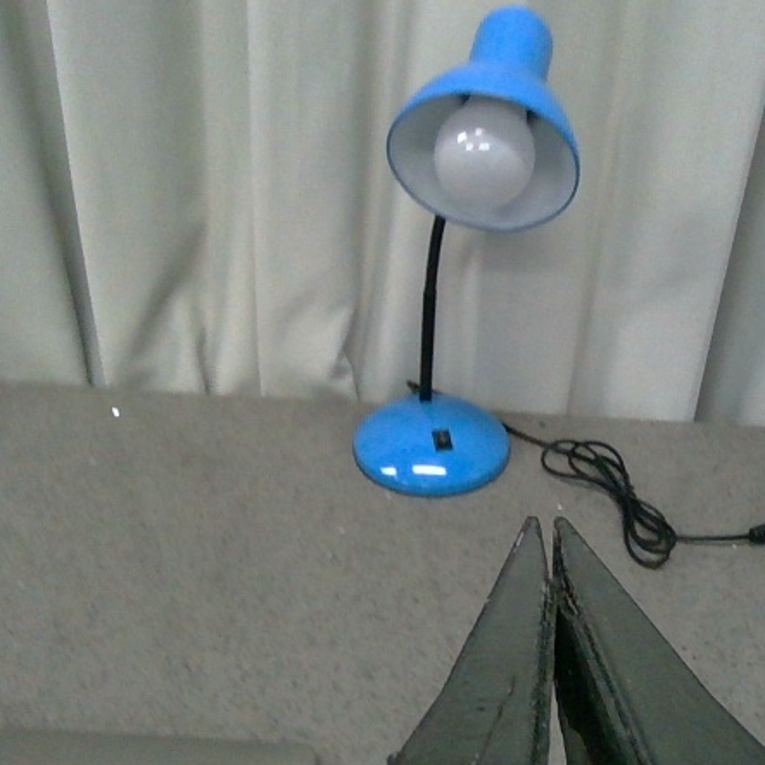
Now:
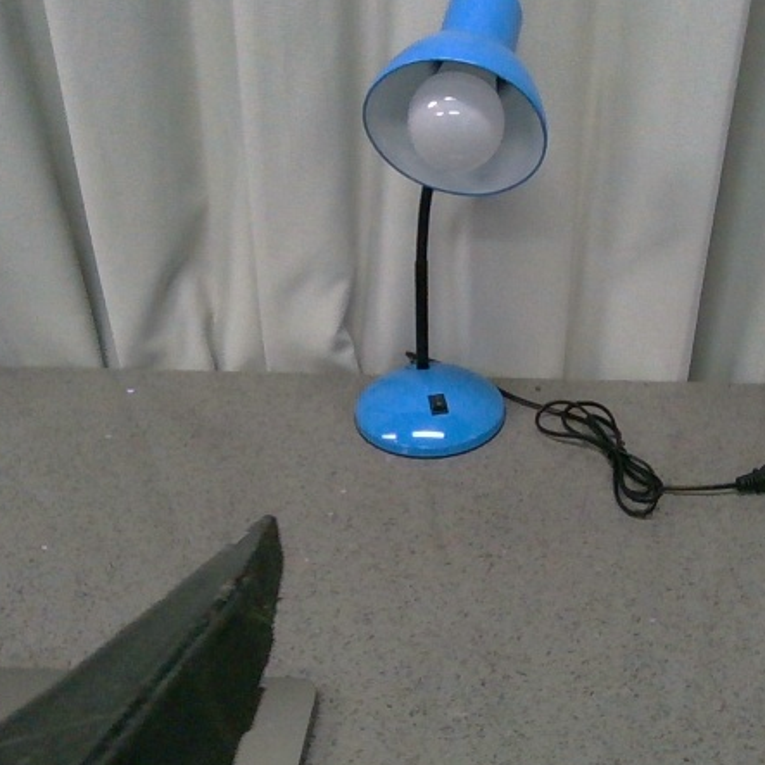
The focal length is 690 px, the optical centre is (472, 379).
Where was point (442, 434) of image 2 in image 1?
[445, 470]
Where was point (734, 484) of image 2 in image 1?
[747, 535]
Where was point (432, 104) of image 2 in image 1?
[461, 138]
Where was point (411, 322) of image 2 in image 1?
[416, 352]
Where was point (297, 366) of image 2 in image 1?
[293, 392]
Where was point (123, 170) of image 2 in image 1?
[120, 182]
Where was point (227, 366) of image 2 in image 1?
[219, 389]
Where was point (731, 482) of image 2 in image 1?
[744, 533]
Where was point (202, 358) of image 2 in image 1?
[194, 379]
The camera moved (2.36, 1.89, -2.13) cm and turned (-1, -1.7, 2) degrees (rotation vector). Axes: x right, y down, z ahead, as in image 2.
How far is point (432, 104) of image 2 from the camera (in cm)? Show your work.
Match in image 1: (461, 138)
Lens distortion: small
Corrected for the turn = (461, 138) rotated by (1, 1.7, -2) degrees = (473, 125)
Shift in x = 473 - 432 = 41 px
Pixels from centre = 473 - 472 = 1 px
Depth = (focal length * move right - pixels from centre * move ahead) / shift = (690 * 2.36 - 1 * (-2.13)) / 41 = (1628.4 - (-2.13)) / 41 = 1630.53 / 41 = 39.8 cm
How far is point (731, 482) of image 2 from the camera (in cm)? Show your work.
Match in image 1: (744, 533)
Lens distortion: small
Corrected for the turn = (744, 533) rotated by (1, 1.7, -2) degrees = (772, 512)
Shift in x = 772 - 731 = 41 px
Pixels from centre = 772 - 472 = 300 px
Depth = (focal length * move right - pixels from centre * move ahead) / shift = (690 * 2.36 - 300 * (-2.13)) / 41 = (1628.4 - (-639)) / 41 = 2267.4 / 41 = 55.3 cm
